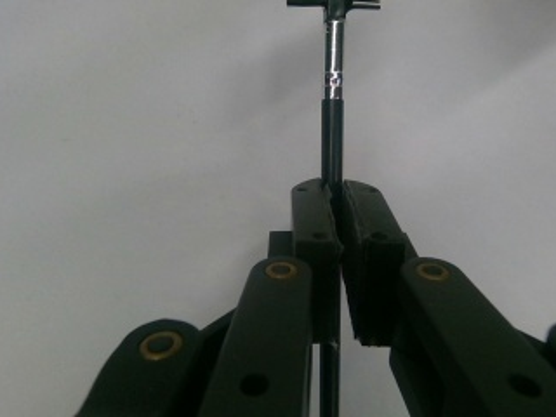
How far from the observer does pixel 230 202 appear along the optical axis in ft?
0.44

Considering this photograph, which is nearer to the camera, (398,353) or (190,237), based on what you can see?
(398,353)

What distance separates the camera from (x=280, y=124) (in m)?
0.14

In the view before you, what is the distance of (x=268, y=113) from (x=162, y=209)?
0.166 ft

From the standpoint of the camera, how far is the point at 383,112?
13.8cm

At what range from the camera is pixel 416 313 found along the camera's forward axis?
0.220ft

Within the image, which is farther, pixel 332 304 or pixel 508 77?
pixel 508 77

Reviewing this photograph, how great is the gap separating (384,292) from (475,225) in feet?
0.25

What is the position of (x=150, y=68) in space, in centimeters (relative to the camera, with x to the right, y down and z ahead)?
(-4.5, -4.9, 13.5)

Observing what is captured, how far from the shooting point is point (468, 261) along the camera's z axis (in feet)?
0.45

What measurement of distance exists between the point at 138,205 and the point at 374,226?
0.09 metres

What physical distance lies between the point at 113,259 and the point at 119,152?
1.48 inches

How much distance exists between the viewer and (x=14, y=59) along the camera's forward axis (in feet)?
0.44

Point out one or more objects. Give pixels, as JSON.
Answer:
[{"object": "thin black metal-banded rod", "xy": [332, 113]}]

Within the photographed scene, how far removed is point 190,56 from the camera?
136 mm

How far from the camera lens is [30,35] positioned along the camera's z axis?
0.13 m

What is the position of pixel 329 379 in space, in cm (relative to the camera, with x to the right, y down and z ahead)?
(1.3, 4.4, 9.6)
